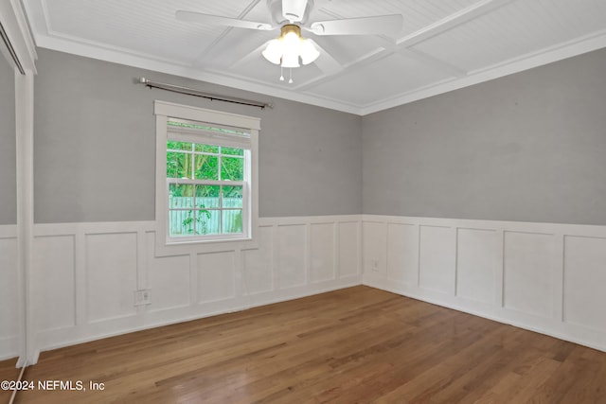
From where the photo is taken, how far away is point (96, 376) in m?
2.34

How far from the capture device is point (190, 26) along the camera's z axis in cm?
264

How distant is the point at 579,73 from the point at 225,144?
11.0 ft

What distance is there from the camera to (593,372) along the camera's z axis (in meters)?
2.43

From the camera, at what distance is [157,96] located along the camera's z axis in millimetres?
3273

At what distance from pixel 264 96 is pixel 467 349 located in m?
3.28

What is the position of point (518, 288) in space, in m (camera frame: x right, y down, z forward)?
(2.10, 0.84, 3.31)

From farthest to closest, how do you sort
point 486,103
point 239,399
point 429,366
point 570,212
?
point 486,103
point 570,212
point 429,366
point 239,399

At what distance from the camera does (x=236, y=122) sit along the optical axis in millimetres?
3738

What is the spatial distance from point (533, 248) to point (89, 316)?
4068 millimetres

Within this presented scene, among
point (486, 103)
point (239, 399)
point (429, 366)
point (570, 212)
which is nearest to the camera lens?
point (239, 399)

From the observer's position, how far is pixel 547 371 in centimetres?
245

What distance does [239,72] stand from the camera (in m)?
3.58

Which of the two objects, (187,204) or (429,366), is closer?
(429,366)

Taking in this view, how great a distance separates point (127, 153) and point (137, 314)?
1.50 metres

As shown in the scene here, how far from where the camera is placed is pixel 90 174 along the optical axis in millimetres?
2953

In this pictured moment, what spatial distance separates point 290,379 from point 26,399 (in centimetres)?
161

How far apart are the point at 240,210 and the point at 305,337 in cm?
161

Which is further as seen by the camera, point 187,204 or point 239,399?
point 187,204

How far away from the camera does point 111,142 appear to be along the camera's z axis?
3055mm

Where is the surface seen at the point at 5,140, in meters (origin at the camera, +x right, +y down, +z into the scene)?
(-1.92, -0.40, 2.19)

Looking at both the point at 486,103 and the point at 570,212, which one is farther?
the point at 486,103

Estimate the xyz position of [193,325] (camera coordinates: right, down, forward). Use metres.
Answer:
(-1.05, 1.20, 3.28)
